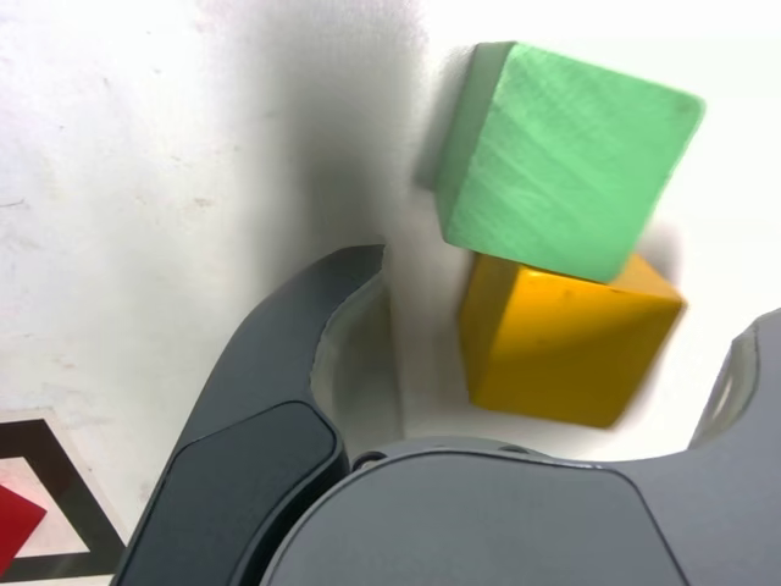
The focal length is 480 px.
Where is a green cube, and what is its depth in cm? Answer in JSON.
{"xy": [565, 147], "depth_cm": 9.4}
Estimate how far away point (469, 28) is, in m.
0.118
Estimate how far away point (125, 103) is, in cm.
12.7
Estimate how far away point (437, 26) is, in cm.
11.8
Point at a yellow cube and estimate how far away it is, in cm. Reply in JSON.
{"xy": [557, 347], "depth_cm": 11.5}
